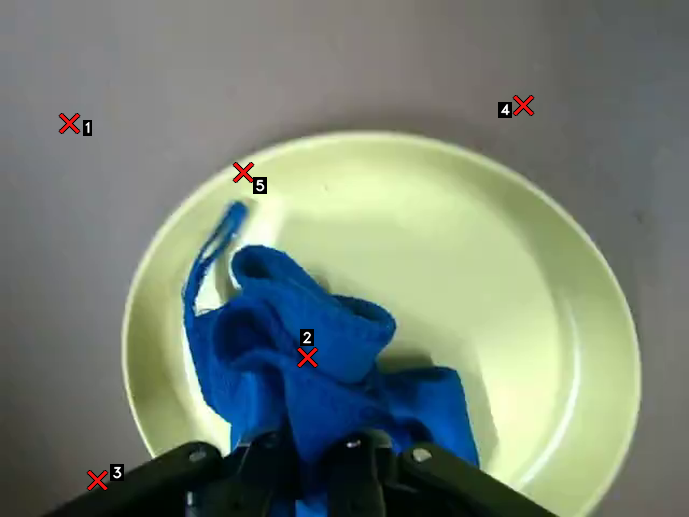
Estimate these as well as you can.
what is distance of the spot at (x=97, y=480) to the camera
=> Estimated at 20.3 cm.
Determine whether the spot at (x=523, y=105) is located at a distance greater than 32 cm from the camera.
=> No.
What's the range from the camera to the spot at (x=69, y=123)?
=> Roughly 15.5 cm from the viewpoint.
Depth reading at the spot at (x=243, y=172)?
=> About 13.5 cm.
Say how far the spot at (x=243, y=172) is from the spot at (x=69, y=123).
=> Estimated: 7.7 cm.
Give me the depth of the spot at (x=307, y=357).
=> Roughly 12.4 cm.
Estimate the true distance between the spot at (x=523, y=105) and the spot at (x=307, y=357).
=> Around 10.7 cm.
